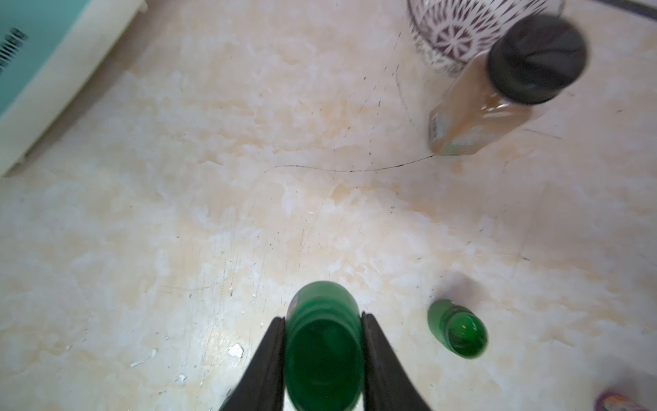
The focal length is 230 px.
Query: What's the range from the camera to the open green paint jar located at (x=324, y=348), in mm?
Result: 76mm.
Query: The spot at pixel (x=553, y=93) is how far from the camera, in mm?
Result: 124mm.
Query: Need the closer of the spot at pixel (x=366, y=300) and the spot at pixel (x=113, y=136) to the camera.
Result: The spot at pixel (x=366, y=300).
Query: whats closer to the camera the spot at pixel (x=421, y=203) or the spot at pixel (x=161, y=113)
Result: The spot at pixel (x=421, y=203).
